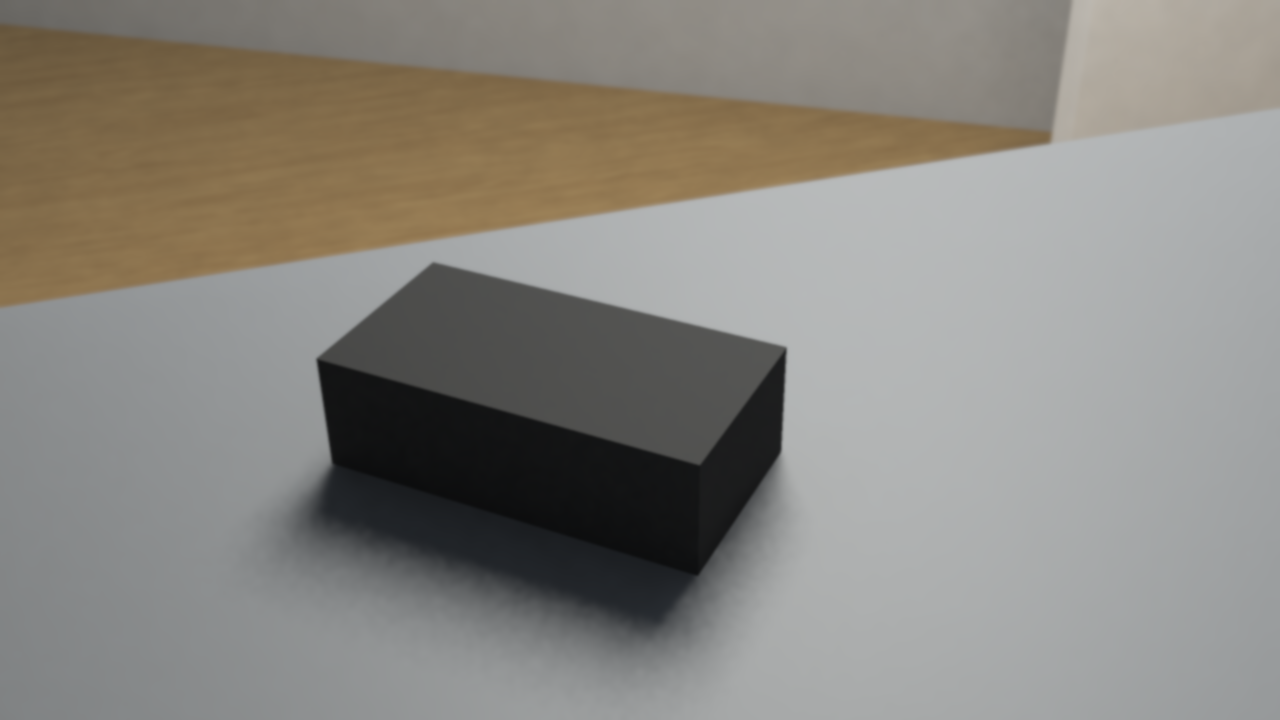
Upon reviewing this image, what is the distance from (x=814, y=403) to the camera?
283mm

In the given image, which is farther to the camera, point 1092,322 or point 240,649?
point 1092,322

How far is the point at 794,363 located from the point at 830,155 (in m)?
2.301

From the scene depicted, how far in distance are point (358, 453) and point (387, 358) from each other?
0.019 meters

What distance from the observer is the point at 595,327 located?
264 mm

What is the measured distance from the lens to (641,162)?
2535 mm

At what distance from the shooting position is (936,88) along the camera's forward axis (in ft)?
8.661

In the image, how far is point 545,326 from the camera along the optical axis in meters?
0.265

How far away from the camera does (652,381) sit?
0.819ft

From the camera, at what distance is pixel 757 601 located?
0.237 meters

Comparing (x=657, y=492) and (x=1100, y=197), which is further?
(x=1100, y=197)

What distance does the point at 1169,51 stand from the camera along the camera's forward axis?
166.9 cm

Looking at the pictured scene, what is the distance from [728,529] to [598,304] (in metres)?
0.048

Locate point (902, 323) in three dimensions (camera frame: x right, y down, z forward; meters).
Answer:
(0.054, -0.007, 0.307)

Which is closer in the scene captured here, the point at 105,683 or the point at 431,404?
the point at 105,683

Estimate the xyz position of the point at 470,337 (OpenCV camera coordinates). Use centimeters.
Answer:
(-2.9, -0.4, 26.2)

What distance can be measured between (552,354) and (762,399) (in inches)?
1.44
